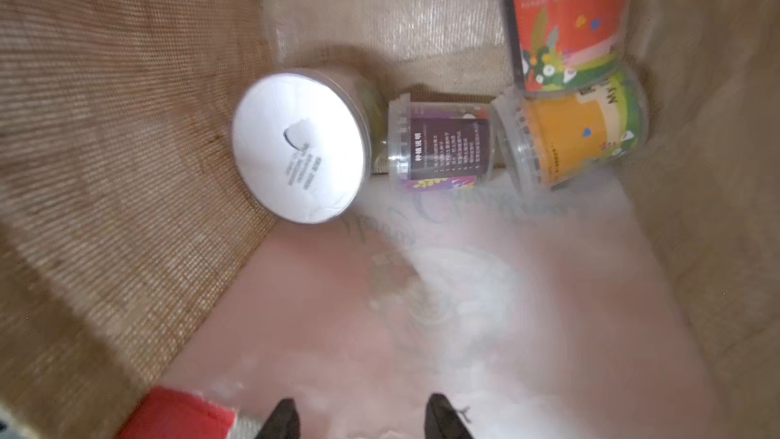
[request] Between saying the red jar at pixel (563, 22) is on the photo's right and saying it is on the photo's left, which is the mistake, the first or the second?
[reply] the second
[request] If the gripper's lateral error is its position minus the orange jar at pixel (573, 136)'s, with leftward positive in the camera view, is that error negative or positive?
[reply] positive
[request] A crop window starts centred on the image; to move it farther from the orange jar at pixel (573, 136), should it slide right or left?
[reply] left
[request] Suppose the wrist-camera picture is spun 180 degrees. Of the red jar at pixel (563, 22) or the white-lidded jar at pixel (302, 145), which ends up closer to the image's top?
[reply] the white-lidded jar
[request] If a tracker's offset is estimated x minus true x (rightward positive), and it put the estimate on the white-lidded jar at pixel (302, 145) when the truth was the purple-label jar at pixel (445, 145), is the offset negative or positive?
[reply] negative
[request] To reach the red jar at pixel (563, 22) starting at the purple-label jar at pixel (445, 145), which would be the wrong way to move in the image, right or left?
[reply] left
